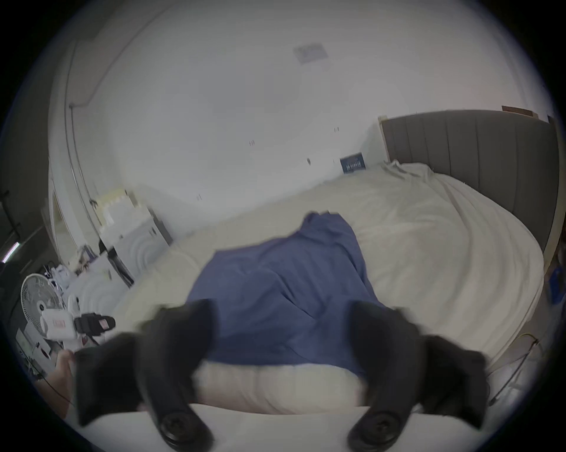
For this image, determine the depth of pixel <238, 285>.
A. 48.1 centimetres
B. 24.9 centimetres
A
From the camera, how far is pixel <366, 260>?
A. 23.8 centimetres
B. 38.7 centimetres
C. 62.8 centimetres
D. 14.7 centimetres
B
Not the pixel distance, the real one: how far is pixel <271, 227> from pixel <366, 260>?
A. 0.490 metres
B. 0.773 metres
A
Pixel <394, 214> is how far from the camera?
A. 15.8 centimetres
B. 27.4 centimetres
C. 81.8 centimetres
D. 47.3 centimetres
D
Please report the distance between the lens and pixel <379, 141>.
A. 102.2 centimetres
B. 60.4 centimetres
A
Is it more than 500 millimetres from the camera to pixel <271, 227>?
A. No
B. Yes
B
